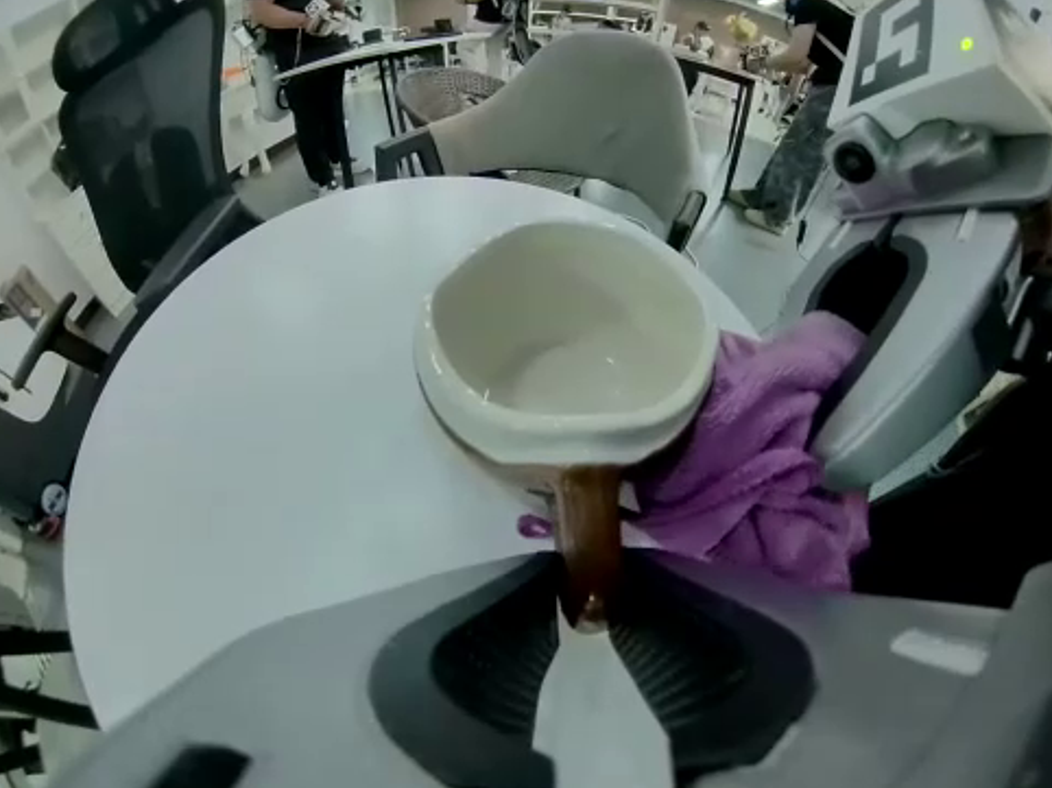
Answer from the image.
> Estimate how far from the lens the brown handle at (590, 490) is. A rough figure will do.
Approximately 9cm
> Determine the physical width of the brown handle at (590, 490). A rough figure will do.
Approximately 2cm
